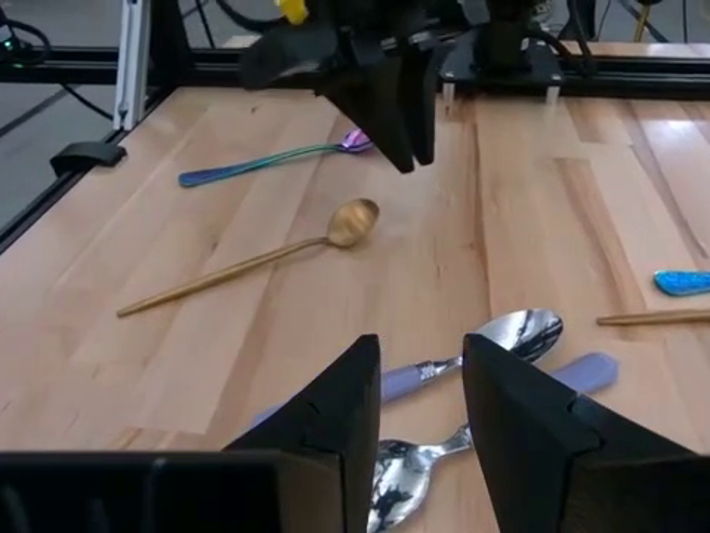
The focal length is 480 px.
Input: For the teal handle at pixel 676,282 to end up horizontally centred in the image, which way sideways does it need to move?
Output: left
Input: Left or right: which way does the silver spoon at pixel 407,459 travel to reach the teal handle at pixel 676,282 in this shot?
Output: right
Input: Relative to the iridescent spoon at pixel 354,145, which way is the teal handle at pixel 676,282 in the photo: right or left?
Output: right
Input: Relative to the teal handle at pixel 676,282, which way is the gold spoon at pixel 354,216 in the photo: right or left?
Output: left
Input: Down or up: in the picture, where is the iridescent spoon at pixel 354,145 compared with the silver spoon at pixel 407,459?
Output: up
